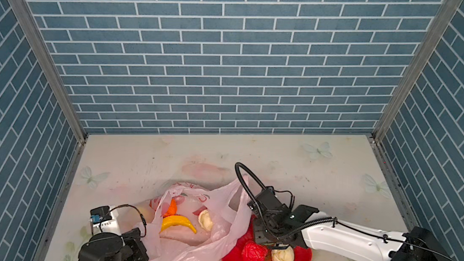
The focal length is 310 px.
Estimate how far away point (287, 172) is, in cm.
111.8
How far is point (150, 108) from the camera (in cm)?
117.4
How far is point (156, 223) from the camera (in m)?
0.825
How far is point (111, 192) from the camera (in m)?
1.065
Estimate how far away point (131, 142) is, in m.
1.226
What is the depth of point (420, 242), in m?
0.479
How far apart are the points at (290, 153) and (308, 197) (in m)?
0.195
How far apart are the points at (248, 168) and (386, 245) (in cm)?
37.4
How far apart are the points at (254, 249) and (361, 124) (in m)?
0.724
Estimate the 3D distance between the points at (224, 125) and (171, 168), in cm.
28.2
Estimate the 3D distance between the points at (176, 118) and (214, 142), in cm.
17.5
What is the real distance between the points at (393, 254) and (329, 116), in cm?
81.5
